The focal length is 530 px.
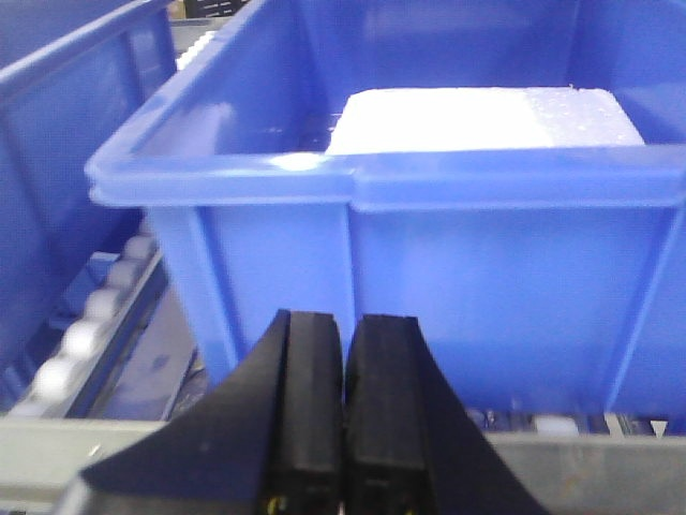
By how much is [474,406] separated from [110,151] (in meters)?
0.231

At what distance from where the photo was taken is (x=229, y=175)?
20.8 cm

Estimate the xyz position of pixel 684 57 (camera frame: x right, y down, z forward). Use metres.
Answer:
(0.249, -0.124, 0.376)

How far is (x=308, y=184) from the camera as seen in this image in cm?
20.6

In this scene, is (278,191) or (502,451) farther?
(502,451)

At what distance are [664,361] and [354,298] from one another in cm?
15.5

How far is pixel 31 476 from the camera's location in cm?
31.4

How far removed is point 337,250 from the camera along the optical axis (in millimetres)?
240

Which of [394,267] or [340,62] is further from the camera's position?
[340,62]

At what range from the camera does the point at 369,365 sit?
9.4 cm

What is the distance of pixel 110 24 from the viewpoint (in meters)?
0.460

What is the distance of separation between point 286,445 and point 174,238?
0.182 metres

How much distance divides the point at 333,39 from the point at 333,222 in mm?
453

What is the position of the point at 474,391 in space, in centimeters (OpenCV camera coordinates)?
(7.9, 8.7, 29.4)

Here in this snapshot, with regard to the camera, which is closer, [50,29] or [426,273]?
[426,273]

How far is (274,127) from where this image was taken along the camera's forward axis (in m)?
0.498

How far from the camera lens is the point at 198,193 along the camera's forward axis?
0.700 feet

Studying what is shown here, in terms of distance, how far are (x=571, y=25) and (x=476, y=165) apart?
49.6 centimetres

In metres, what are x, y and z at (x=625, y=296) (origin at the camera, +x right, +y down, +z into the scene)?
(0.135, 0.029, 0.246)

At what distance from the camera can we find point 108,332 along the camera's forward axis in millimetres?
373

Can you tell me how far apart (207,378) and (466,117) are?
0.300 metres

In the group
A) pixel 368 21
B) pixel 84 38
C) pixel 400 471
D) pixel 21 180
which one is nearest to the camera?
pixel 400 471

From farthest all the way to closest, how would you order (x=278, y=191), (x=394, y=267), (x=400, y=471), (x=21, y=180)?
(x=21, y=180)
(x=394, y=267)
(x=278, y=191)
(x=400, y=471)
